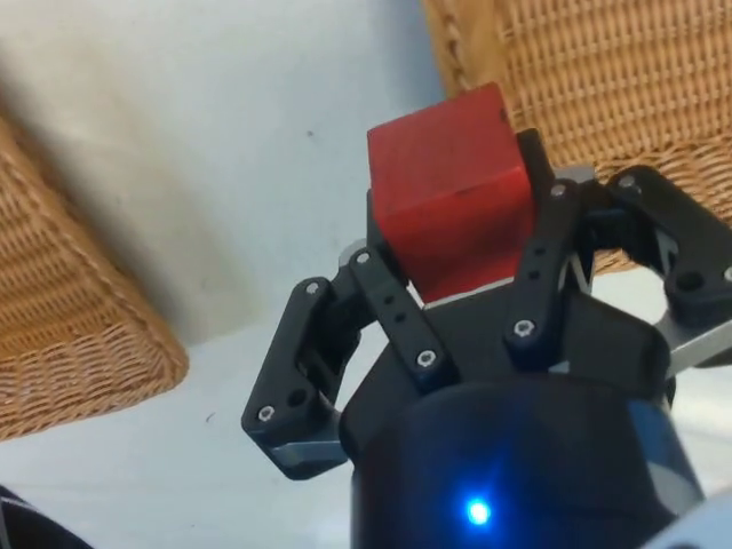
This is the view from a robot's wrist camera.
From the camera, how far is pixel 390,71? approx. 0.373 m
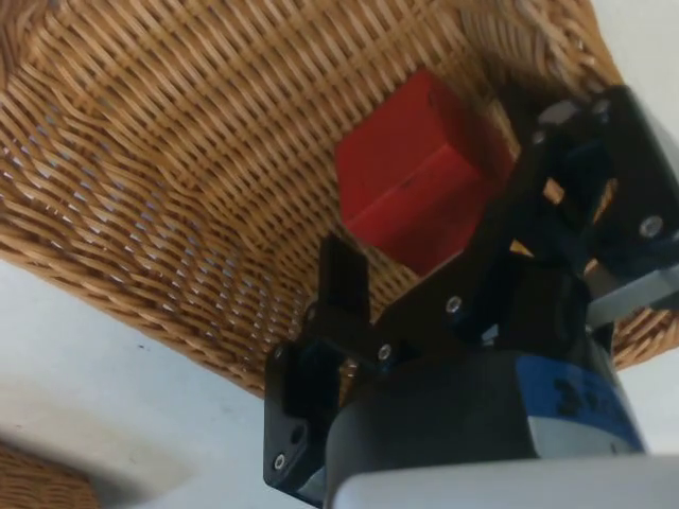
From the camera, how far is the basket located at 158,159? approx. 0.267 m
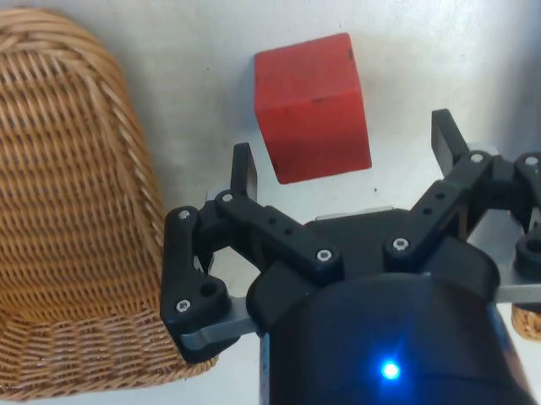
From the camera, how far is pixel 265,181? approx. 0.332 m
